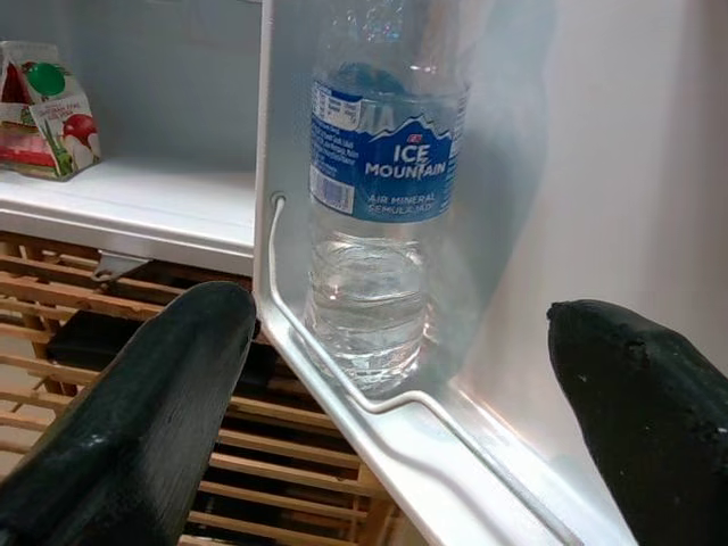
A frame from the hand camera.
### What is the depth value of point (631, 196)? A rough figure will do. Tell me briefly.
14 cm.

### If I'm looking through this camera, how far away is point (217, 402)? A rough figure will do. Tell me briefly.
8 cm or so.

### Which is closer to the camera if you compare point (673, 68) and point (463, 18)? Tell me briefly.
It's point (673, 68).

